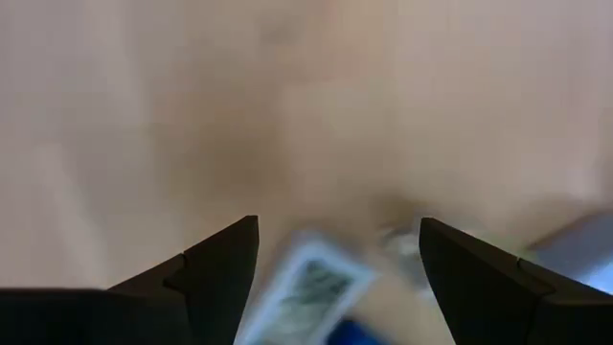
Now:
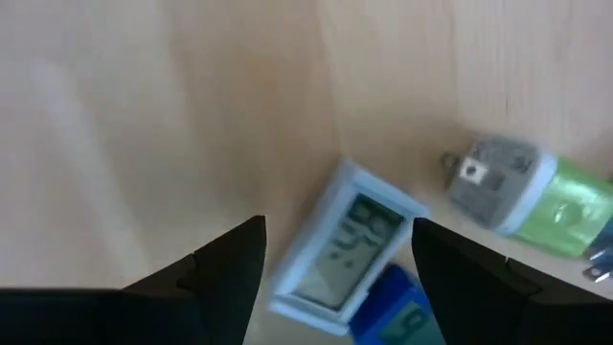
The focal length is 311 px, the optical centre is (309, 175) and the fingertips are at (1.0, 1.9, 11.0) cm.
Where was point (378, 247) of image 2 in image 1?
[329, 303]
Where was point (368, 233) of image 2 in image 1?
[321, 292]
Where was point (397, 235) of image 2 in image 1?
[347, 292]
